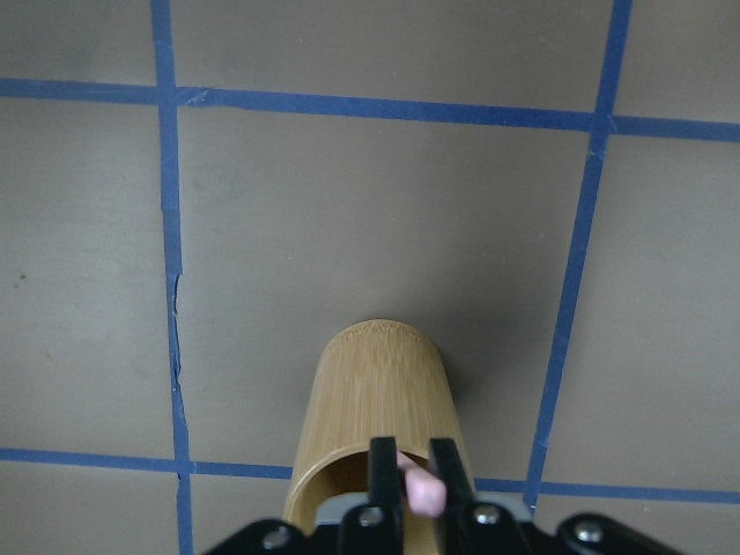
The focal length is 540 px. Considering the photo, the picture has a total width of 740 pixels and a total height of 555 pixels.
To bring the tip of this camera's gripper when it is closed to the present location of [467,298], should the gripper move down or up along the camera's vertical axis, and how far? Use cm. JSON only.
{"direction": "up", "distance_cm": 4.5}

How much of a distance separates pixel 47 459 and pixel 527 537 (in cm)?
36.5

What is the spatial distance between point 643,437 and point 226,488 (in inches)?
11.07

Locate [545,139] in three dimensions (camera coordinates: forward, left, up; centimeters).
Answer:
(29.3, -9.4, 7.5)

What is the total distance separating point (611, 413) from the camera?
0.345 meters

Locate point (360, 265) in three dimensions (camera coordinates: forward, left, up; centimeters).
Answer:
(31.8, 0.7, 0.7)

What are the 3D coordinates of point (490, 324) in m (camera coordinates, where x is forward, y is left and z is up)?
(0.328, -0.072, -0.029)

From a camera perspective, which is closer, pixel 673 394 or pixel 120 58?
pixel 120 58

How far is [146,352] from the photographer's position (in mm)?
337

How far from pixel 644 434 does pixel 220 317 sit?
0.926 ft

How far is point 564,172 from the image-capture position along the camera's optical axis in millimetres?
299

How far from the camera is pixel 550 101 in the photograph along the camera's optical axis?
28.7 centimetres

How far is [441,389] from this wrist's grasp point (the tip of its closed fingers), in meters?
0.119

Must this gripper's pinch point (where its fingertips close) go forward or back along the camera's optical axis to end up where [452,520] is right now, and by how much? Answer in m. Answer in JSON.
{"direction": "back", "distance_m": 0.040}

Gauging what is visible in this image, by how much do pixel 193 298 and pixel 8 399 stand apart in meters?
0.148

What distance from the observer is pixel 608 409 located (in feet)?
1.132

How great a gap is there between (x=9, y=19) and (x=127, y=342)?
189 mm

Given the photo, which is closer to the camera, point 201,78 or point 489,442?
point 201,78

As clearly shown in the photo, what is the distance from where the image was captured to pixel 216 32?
28.0cm

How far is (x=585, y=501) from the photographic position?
367mm

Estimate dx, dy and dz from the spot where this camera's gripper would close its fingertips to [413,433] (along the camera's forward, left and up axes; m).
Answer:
(0.057, -0.005, -0.005)

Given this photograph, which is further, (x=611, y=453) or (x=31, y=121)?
(x=611, y=453)

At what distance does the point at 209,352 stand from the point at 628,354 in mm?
260

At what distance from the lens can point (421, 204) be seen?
0.306 m

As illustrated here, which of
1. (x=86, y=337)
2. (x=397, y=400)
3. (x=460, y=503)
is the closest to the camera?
(x=460, y=503)

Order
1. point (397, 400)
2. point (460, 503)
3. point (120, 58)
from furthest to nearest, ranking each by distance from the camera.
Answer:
point (120, 58) > point (397, 400) > point (460, 503)

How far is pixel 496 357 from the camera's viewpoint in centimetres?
33.5
